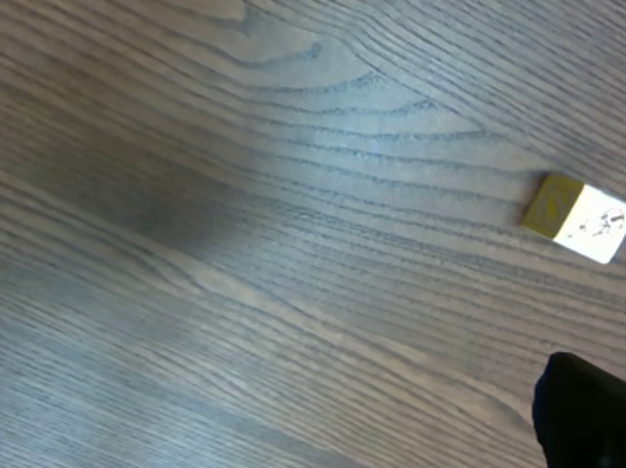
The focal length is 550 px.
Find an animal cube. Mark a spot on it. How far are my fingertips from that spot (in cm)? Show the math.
Where the fingertips would meet: at (239, 383), depth ~ 9.5 cm
Animal cube: at (576, 215), depth ~ 25.1 cm
Ahead = object depth - fingertip depth = 25.1 - 9.5 = 15.6 cm
Right of the fingertips ~ 15.5 cm
Down from the fingertips ~ -2.2 cm
Total distance = sqrt(ahead**2 + right**2 + down**2) = sqrt(15.6**2 + 15.5**2 + (-2.2)**2) = 22.1 cm
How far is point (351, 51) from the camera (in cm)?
26.2
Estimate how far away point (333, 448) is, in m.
0.302
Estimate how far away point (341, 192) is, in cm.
27.4
